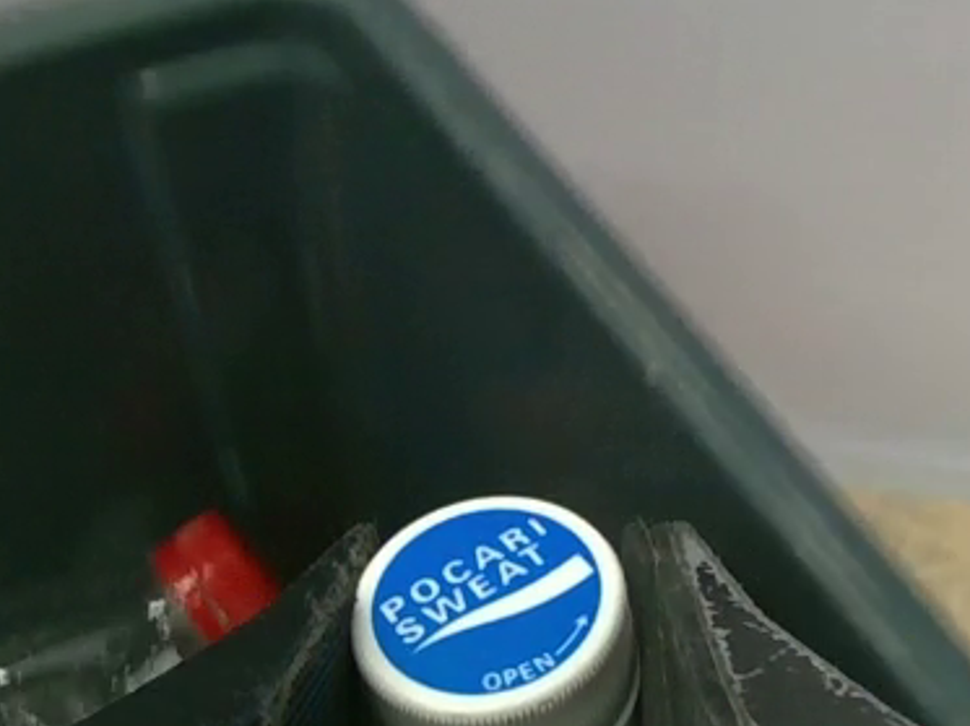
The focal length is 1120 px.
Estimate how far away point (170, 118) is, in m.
0.200
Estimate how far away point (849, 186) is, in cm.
42.4
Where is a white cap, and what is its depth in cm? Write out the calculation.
Location: (492, 623)
Endpoints: (369, 693), (634, 652)
Size in the image = √((634 − 369)² + (693 − 652)²) = 268 px
True size ≈ 2.6 cm
Distance from the camera = focal length × true size / size in the image = 1120 × 2.6 / 268 = 10.9 cm
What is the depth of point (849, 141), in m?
0.406
